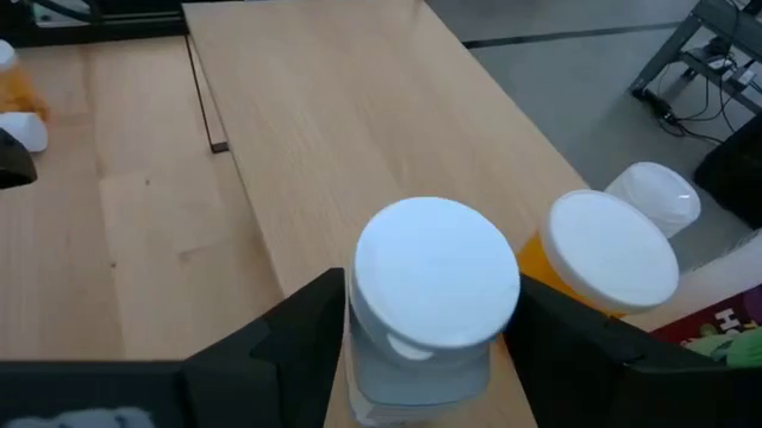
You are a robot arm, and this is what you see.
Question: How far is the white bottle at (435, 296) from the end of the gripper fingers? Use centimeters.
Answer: 3.2

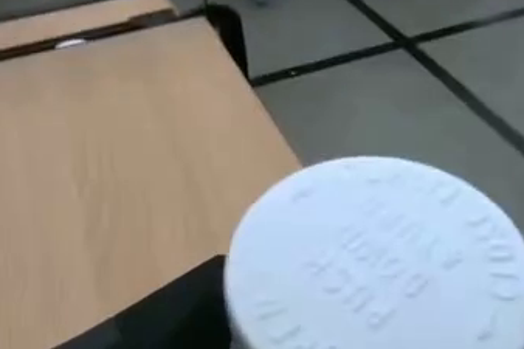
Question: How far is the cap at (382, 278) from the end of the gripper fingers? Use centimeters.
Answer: 2.9

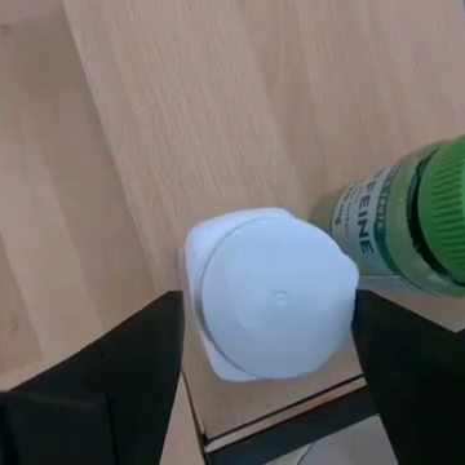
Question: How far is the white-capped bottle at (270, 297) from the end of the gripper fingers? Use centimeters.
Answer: 1.0

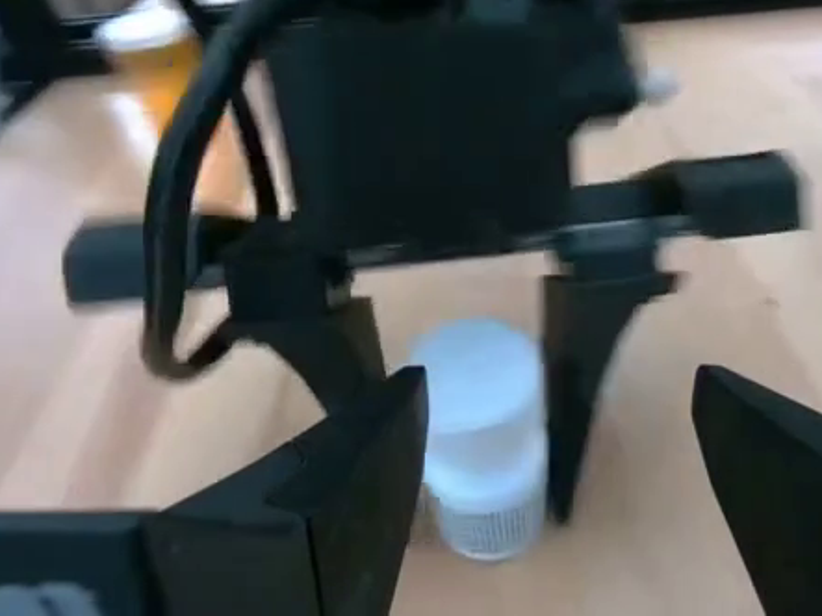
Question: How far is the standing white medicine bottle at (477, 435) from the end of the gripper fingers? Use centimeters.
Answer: 3.4

